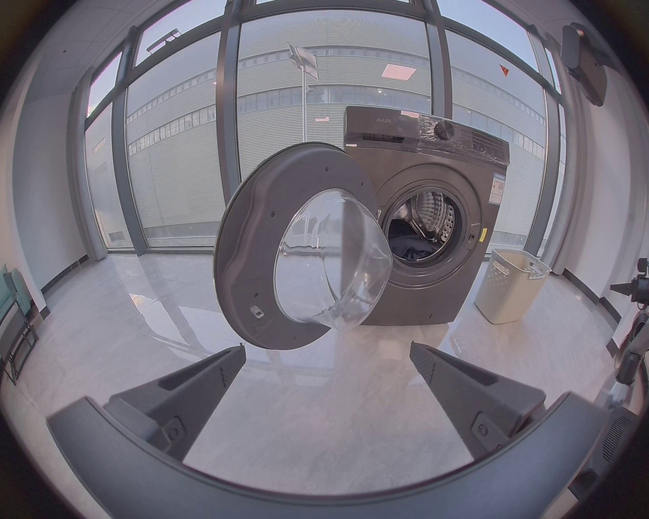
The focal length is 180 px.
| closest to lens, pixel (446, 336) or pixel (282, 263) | pixel (282, 263) |
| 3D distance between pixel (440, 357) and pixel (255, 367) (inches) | 28.0 |
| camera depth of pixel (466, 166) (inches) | 16.3 |
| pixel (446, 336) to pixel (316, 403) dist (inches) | 25.4 |
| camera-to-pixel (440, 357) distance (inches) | 2.6 |
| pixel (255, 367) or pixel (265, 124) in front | pixel (255, 367) |
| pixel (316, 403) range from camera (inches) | 18.7 |
